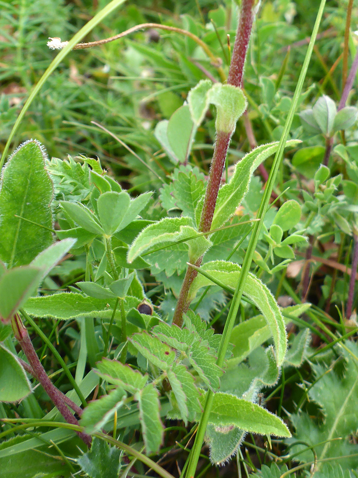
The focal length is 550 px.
In reality, the red-purple plant stem at pixel (43,375) is 4 millimeters wide.
Along the camera's viewing axis, the small green leaflet at pixel (168,237) is 182 millimeters out.
The lance-shaped leaf at pixel (251,293) lies at a distance from the red-purple plant stem at pixel (43,375) of about 79 millimeters.
The red-purple plant stem at pixel (43,375) appears at a camera distance of 195 millimeters.
From where the picture was taken, the lance-shaped leaf at pixel (251,293) is about 199 millimeters away.
